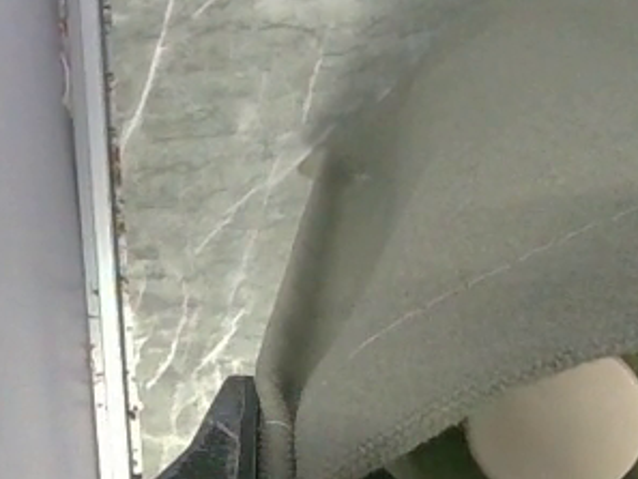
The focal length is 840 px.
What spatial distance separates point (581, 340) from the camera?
10.6cm

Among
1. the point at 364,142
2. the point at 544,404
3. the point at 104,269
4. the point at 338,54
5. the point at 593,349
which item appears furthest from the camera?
the point at 104,269

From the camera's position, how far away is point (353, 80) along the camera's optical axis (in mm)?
398

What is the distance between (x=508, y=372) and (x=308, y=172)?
302mm

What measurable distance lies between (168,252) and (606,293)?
33.3cm

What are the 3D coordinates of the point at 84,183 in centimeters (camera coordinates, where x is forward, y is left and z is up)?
(44.5, 12.4, 2.9)

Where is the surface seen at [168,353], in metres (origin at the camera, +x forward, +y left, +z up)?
(0.437, 0.079, -0.060)

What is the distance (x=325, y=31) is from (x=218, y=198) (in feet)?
0.312

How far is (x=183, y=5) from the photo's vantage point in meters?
0.402

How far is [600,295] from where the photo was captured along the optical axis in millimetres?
113

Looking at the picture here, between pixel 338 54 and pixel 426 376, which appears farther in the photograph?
pixel 338 54

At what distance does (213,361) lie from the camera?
43.4 centimetres

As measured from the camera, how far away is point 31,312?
408mm

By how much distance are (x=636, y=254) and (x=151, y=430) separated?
0.072 meters

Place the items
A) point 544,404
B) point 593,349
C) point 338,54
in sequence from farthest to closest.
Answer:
point 338,54 > point 544,404 > point 593,349

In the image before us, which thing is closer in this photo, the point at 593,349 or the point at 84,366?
the point at 593,349

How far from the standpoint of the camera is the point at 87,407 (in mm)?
475

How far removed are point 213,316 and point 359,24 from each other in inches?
6.30

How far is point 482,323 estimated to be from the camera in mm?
119

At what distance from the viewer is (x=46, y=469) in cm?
42.4

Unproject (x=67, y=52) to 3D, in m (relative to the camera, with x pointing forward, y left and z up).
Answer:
(0.436, 0.130, 0.096)

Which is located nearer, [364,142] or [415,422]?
[415,422]

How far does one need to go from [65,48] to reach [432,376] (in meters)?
0.375
